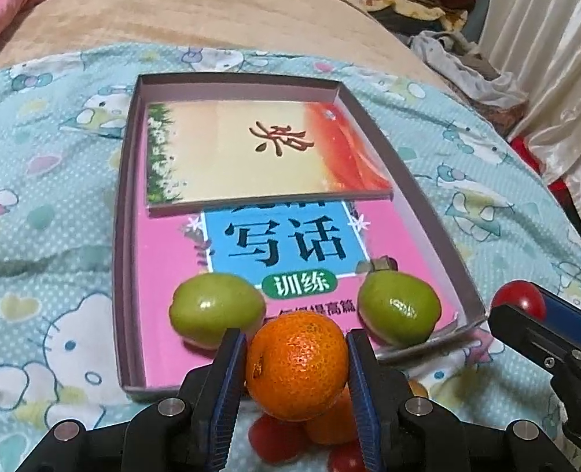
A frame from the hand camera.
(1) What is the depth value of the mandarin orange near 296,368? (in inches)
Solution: Its depth is about 3.9 in.
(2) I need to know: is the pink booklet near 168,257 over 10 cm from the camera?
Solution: Yes.
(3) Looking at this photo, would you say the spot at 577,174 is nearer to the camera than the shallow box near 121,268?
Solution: No.
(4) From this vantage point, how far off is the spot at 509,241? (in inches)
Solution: Close to 12.6 in.
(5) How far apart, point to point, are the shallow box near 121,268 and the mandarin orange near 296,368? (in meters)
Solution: 0.138 m or so.
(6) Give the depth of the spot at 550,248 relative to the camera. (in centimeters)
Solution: 33.0 cm.
